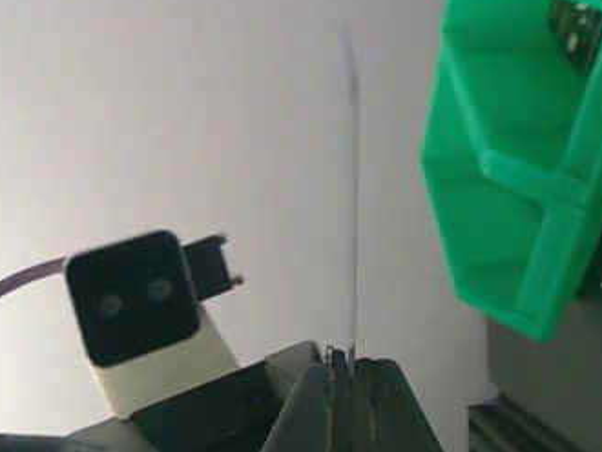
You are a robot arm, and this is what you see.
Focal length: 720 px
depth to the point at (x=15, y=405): 72.4 cm.
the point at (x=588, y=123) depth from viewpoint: 35.4 cm.
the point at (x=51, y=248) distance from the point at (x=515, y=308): 46.9 cm.
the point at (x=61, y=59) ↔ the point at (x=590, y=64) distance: 52.7 cm.
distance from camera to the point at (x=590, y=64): 42.9 cm.
